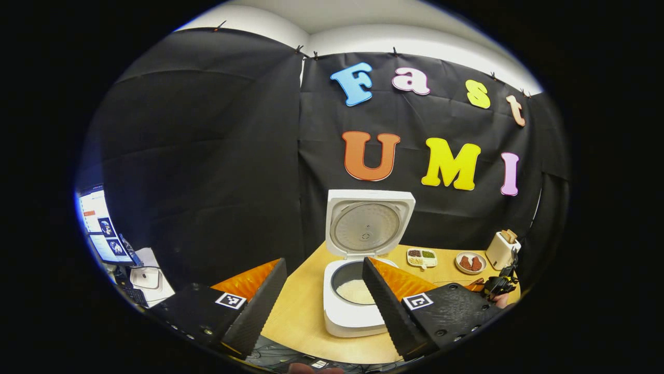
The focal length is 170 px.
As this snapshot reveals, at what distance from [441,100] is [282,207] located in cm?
109.4

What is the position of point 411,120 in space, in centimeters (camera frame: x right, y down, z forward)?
(41.6, -39.5, 72.0)

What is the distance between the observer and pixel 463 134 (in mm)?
621

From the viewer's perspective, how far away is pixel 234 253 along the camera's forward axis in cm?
62.1

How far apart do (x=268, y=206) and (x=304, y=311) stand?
57.8cm

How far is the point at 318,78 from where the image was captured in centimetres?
80.0

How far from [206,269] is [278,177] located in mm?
636

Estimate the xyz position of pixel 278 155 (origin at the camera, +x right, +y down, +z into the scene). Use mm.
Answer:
(-262, -188, 792)

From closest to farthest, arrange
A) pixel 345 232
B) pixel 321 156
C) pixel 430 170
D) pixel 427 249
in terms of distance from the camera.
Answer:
1. pixel 345 232
2. pixel 427 249
3. pixel 430 170
4. pixel 321 156

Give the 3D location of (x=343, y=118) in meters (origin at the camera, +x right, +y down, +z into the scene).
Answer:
(0.067, -0.427, 0.819)

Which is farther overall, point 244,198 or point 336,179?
point 336,179

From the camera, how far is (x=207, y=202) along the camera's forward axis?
1.701 ft

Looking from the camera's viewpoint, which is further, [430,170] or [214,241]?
[430,170]

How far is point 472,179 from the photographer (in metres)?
0.638

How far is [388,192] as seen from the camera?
0.390m

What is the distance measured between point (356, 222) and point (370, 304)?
237 millimetres

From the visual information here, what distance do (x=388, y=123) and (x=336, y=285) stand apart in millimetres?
831

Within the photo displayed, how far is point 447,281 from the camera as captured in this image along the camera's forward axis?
16.00 inches

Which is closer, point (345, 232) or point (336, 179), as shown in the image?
point (345, 232)

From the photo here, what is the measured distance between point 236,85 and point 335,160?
26.08 inches

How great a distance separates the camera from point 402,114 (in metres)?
0.729

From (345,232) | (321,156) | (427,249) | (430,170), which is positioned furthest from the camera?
(321,156)

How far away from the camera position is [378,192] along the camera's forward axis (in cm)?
38.7
